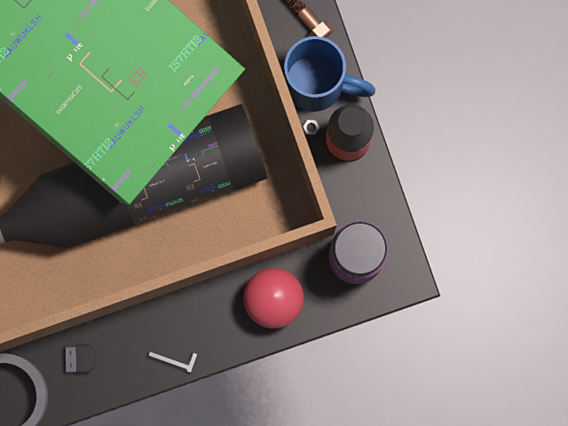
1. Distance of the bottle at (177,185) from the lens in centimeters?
236 centimeters
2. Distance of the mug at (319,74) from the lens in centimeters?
245 centimeters
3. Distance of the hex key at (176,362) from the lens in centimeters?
242 centimeters
